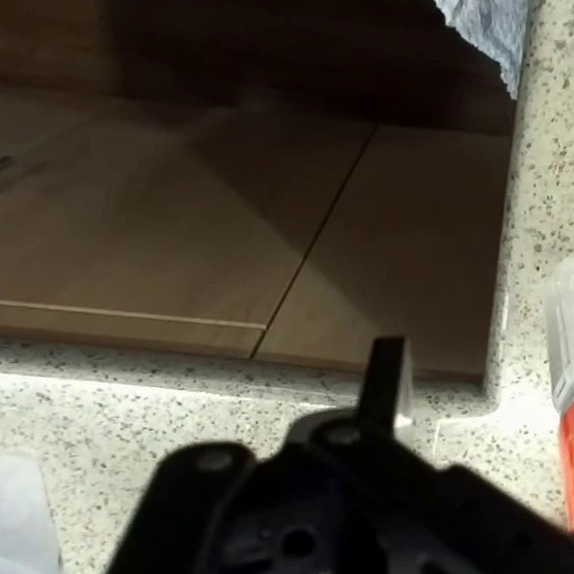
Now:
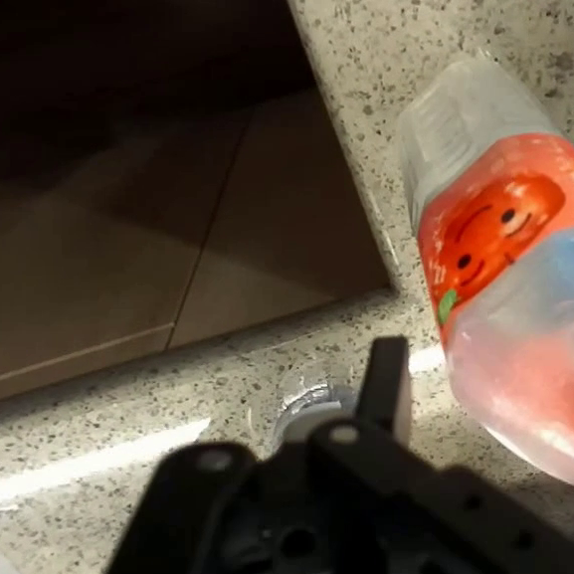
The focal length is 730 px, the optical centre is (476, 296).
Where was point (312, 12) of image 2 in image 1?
[532, 158]
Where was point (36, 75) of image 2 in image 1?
[199, 17]
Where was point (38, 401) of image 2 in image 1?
[139, 362]
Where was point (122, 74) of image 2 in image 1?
[274, 46]
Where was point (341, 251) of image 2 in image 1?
[435, 321]
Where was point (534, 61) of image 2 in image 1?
out of view
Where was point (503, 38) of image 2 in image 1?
out of view
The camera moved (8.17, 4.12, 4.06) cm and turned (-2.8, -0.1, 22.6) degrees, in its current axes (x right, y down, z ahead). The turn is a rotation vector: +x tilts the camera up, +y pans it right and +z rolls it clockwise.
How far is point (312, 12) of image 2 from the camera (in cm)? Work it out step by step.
Match in image 1: (532, 158)
Lens distortion: small
Without the rotation = (532, 158) rotated by (2.8, 0.1, -22.6) degrees = (469, 110)
Shift in x = 469 - 312 = 157 px
Pixels from centre = 469 - 476 = -7 px
Depth = (focal length * move right - pixels from centre * move ahead) / shift = (730 * 8.17 - (-7) * 4.06) / 157 = (5964.1 - (-28.42)) / 157 = 5992.52 / 157 = 38.2 cm
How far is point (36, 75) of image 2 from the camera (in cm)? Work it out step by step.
Match in image 1: (199, 17)
Lens distortion: small
Without the rotation = (199, 17) rotated by (2.8, 0.1, -22.6) degrees = (102, 107)
Shift in x = 102 - 36 = 66 px
Pixels from centre = 102 - 476 = -374 px
Depth = (focal length * move right - pixels from centre * move ahead) / shift = (730 * 8.17 - (-374) * 4.06) / 66 = (5964.1 - (-1518.44)) / 66 = 7482.54 / 66 = 113.4 cm
